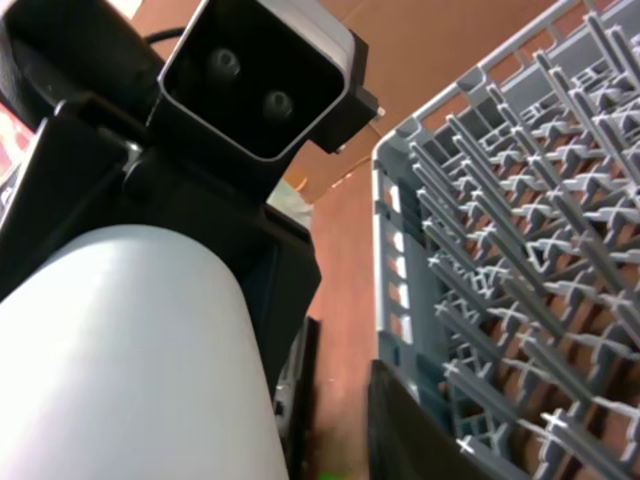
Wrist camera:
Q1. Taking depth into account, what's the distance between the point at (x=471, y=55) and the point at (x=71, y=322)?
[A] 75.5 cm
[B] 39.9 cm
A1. A

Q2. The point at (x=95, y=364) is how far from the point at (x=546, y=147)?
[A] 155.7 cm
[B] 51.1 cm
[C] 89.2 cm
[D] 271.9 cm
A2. B

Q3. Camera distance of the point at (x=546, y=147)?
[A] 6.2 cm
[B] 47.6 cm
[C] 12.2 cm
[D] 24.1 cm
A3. B

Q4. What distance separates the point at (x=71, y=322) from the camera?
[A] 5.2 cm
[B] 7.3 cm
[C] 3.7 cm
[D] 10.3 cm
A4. B

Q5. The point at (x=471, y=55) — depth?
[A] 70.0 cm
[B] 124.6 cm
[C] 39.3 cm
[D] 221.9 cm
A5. A

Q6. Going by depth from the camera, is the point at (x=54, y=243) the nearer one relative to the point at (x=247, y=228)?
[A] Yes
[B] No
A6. A

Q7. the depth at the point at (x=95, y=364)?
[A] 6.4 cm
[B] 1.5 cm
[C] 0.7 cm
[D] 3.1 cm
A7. A

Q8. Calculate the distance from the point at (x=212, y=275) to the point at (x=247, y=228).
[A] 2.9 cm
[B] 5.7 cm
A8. A

